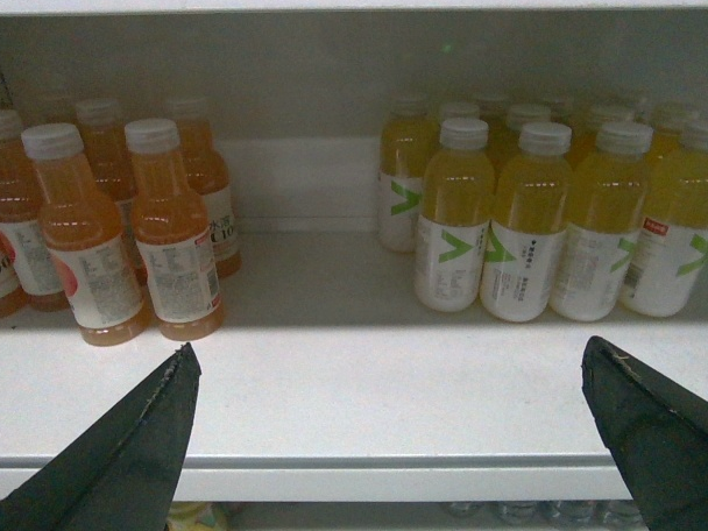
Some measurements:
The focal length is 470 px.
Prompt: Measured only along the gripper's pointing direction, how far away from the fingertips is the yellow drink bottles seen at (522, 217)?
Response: About 11.3 inches

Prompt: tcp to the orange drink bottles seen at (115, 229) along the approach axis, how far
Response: About 11.1 inches

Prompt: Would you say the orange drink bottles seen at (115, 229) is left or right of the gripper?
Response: Left

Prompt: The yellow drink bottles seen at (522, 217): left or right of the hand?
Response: Right

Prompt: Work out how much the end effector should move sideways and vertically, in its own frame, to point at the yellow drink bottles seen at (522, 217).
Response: Right 5.6 inches and down 3.9 inches

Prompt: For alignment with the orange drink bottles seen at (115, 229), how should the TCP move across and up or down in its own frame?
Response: Left 7.9 inches and down 4.3 inches

